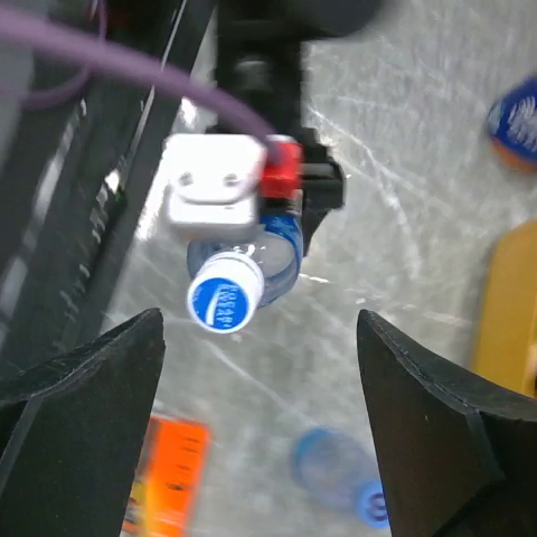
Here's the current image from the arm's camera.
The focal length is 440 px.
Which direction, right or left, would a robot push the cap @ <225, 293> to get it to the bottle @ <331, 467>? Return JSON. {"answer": "right"}
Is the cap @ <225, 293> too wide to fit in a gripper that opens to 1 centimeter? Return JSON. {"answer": true}
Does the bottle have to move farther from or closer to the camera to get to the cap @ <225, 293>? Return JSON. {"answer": "closer"}
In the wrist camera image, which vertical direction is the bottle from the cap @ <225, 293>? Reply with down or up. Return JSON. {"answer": "down"}
